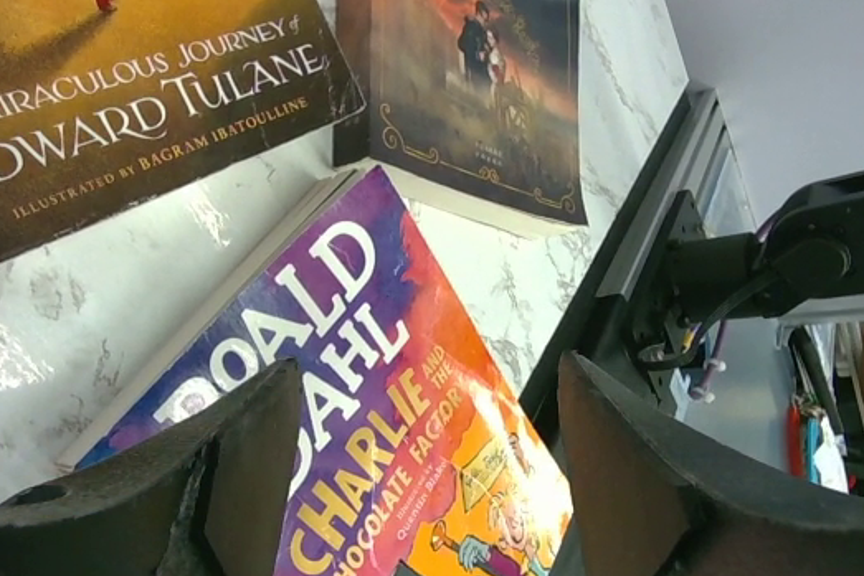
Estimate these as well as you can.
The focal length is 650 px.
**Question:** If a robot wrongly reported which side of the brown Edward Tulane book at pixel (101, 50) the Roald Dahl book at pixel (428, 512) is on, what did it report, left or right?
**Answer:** left

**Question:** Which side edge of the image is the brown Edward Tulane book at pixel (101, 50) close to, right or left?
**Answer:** left

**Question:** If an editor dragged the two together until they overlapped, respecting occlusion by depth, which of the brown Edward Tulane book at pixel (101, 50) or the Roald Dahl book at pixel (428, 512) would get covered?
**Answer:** the Roald Dahl book

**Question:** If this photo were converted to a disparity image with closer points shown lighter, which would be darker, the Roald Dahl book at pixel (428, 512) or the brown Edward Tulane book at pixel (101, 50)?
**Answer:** the Roald Dahl book

